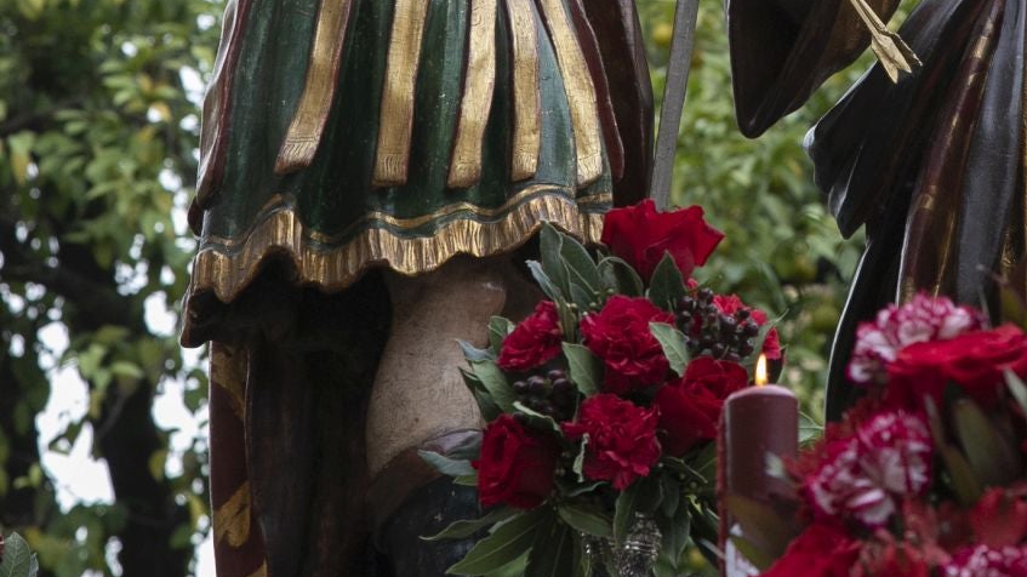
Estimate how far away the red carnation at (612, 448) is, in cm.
554.3
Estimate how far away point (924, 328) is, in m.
4.051
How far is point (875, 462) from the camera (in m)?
3.934
